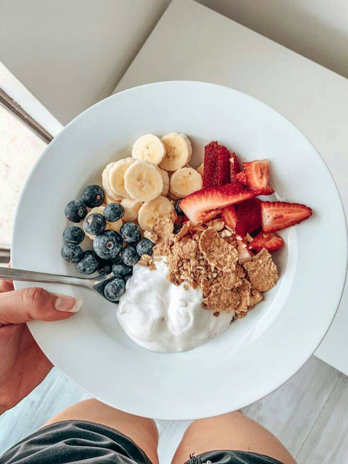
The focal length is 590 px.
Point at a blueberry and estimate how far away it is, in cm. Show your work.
Position in the image: (108, 244)
Edge pixels: (96, 253), (120, 235)
Size in pixels = √((120 - 96)² + (253 - 235)²) = 30 px
Actual size ≈ 1.9 cm
Depth = focal length · actual size / size in pixels = 590 · 1.9 / 30 = 37.4 cm
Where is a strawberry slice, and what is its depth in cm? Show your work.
Position in the image: (213, 200)
Edge pixels: (183, 211), (248, 189)
Size in pixels = √((248 - 183)² + (211 - 189)²) = 69 px
Actual size ≈ 4.5 cm
Depth = focal length · actual size / size in pixels = 590 · 4.5 / 69 = 38.5 cm
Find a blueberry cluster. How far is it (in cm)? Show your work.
Position in the image: (104, 242)
Edge pixels: (82, 193), (125, 289)
Size in pixels = √((125 - 82)² + (289 - 193)²) = 105 px
Actual size ≈ 6.9 cm
Depth = focal length · actual size / size in pixels = 590 · 6.9 / 105 = 38.8 cm
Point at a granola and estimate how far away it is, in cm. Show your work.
Position in the image: (212, 265)
Edge pixels: (145, 231), (264, 291)
Size in pixels = √((264 - 145)² + (291 - 231)²) = 133 px
Actual size ≈ 8.5 cm
Depth = focal length · actual size / size in pixels = 590 · 8.5 / 133 = 37.7 cm
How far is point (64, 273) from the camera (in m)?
0.393
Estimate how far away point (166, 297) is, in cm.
39.1
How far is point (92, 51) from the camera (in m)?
0.433
